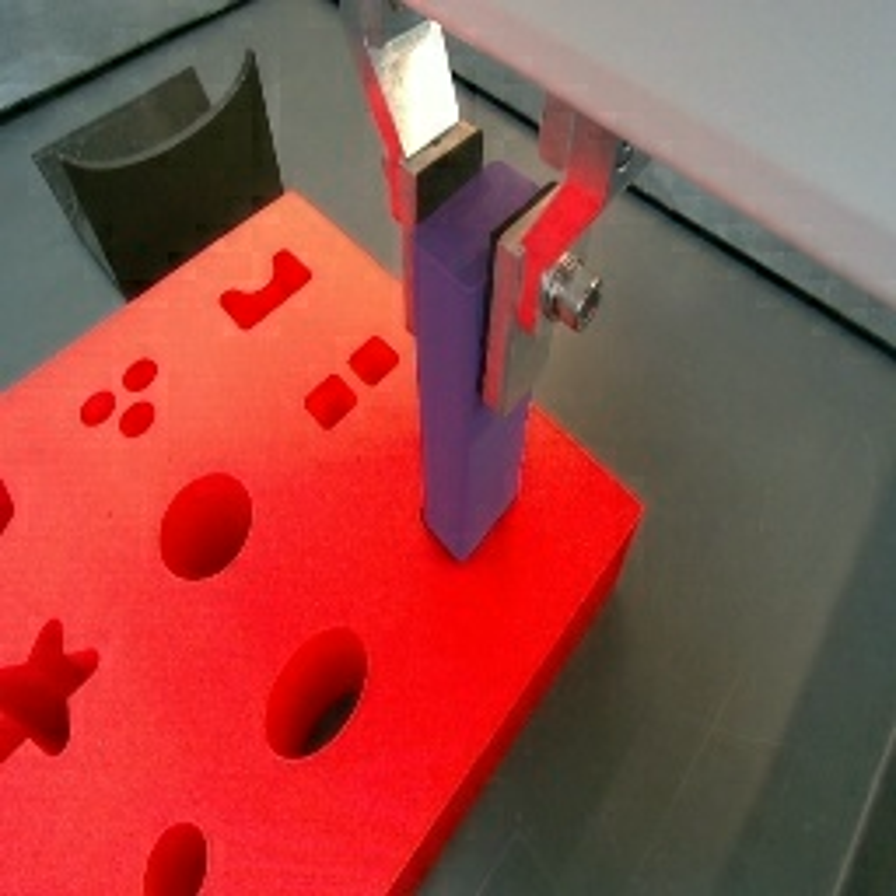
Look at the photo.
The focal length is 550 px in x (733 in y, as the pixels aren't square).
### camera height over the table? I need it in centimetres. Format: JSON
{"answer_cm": 22.8}

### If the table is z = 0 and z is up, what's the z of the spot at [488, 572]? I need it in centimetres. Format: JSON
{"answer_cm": 4.9}

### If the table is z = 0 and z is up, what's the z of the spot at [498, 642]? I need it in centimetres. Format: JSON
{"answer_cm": 4.9}

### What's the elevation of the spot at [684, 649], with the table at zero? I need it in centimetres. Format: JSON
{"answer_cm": 0.0}

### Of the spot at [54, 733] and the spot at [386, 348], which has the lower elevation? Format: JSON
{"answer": "spot at [54, 733]"}

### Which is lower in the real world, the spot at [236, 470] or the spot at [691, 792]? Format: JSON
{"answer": "spot at [691, 792]"}

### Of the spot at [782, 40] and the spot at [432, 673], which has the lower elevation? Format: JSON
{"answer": "spot at [432, 673]"}

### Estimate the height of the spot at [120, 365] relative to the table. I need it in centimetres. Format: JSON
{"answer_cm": 5.0}

